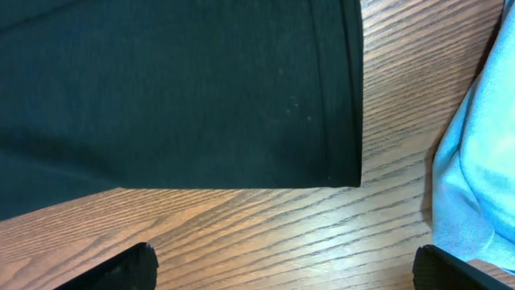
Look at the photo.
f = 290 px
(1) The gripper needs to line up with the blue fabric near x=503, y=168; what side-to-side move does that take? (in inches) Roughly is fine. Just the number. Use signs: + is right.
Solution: 5
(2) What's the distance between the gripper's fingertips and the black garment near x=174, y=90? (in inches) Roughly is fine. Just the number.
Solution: 6
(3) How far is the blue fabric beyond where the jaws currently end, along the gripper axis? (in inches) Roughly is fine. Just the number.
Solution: 3
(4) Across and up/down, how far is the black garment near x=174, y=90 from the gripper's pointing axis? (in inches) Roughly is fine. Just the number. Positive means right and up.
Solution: [-3, 1]
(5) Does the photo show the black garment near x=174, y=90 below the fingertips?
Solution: no
